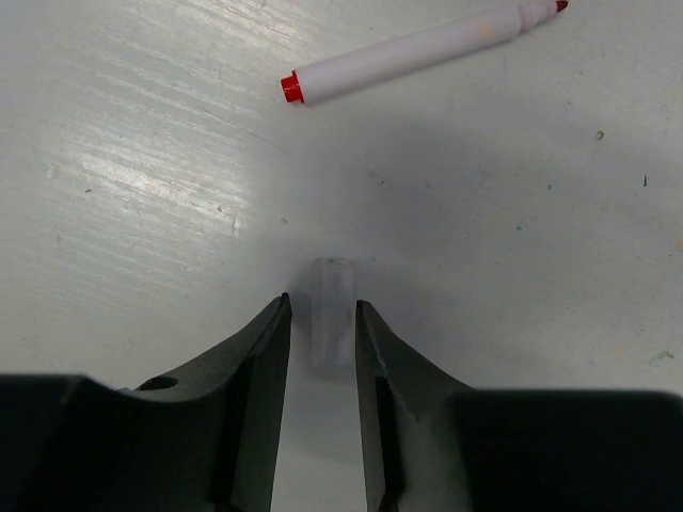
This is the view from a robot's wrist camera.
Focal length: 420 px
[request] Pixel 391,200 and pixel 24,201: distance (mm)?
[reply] about 122 millimetres
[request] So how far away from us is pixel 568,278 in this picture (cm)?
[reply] about 15.9 centimetres
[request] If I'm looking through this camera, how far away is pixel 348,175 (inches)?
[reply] about 5.5 inches
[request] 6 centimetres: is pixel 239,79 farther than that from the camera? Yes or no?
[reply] yes
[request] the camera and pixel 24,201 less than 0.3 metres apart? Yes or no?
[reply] yes
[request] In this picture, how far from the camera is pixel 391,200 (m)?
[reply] about 0.143 metres
